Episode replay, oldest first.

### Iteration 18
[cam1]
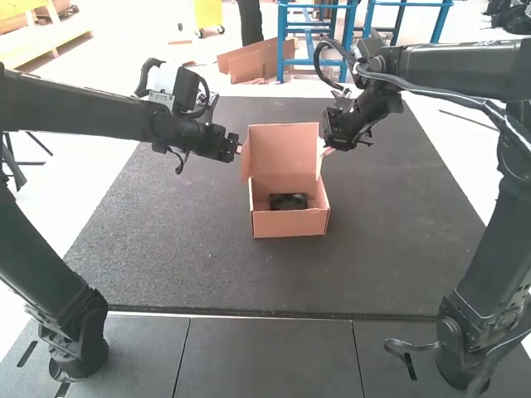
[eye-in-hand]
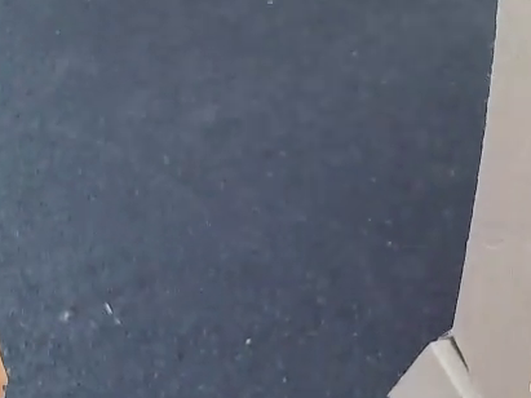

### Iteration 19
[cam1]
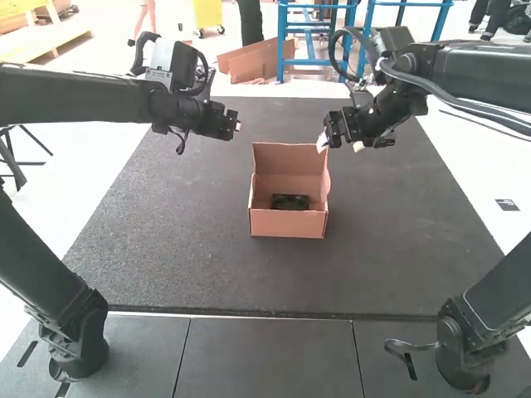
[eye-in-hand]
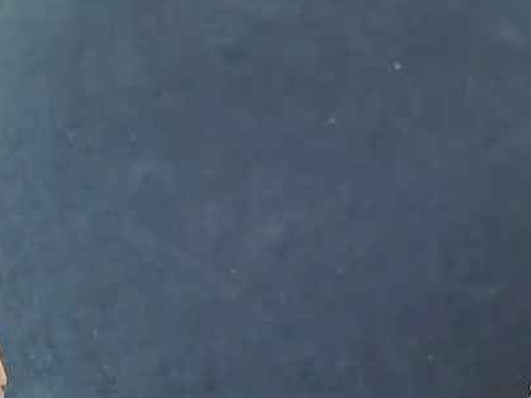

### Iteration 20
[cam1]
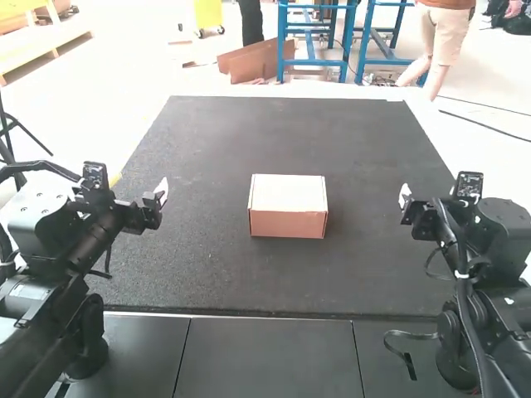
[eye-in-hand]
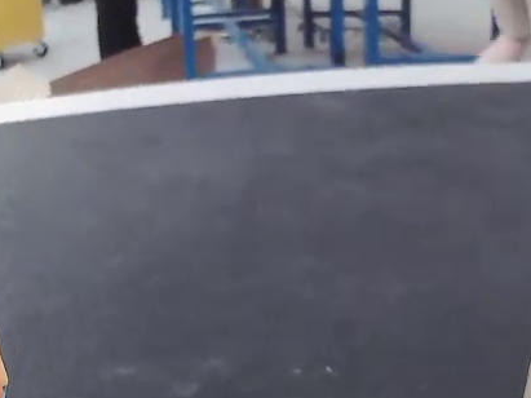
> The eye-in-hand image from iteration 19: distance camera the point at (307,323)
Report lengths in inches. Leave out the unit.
13.9
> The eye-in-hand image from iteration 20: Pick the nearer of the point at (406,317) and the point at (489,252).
point at (406,317)
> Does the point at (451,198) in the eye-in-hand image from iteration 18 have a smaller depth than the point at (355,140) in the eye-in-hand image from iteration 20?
yes
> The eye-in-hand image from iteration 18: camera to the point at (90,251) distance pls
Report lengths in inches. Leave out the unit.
12.2
